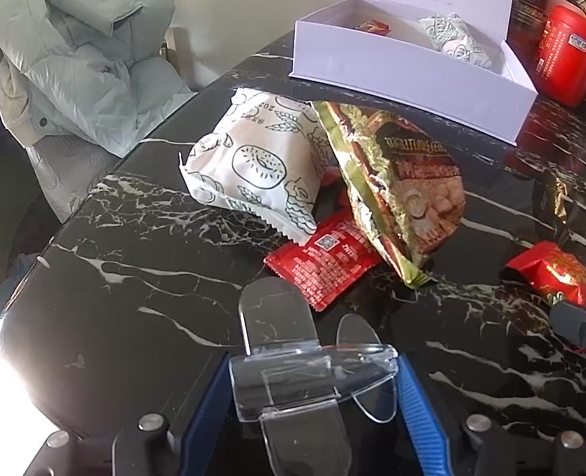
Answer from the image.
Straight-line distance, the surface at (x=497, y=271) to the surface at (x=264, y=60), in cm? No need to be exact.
Approximately 31 cm.
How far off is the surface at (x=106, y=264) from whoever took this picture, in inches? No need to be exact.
The depth is 6 in.
